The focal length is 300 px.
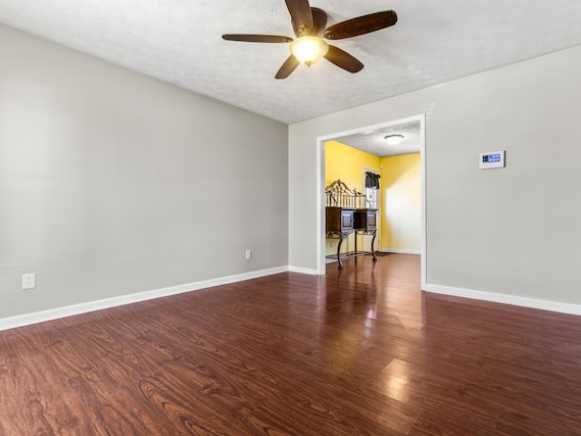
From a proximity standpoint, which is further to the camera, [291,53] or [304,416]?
[291,53]

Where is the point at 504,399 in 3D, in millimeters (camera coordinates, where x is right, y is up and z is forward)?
(1045, -884, 1400)

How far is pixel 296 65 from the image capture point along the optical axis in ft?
8.50

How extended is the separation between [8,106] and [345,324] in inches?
129

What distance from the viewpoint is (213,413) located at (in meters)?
1.37

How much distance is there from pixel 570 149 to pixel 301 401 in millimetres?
3166

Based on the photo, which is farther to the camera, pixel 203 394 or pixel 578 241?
pixel 578 241

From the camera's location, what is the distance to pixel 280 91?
3.65 metres

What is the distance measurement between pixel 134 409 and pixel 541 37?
3.92 meters

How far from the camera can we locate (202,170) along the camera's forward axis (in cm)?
381

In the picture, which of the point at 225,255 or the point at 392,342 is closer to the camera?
the point at 392,342

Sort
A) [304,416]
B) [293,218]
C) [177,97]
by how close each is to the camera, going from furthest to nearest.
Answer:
1. [293,218]
2. [177,97]
3. [304,416]

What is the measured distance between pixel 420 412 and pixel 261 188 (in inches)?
143

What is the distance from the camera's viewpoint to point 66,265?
9.14ft

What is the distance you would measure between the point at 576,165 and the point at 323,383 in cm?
296

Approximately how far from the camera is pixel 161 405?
56.6 inches

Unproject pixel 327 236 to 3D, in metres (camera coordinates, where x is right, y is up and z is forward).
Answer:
(0.71, -0.35, 5.60)

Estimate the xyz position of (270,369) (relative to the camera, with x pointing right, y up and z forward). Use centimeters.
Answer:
(-12, -89, 175)

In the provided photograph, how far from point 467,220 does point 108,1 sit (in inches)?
148

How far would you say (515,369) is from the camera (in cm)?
168

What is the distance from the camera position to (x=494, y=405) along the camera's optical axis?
1.36 meters

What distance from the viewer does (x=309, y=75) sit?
321 cm

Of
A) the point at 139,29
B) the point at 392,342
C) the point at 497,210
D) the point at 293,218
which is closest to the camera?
the point at 392,342
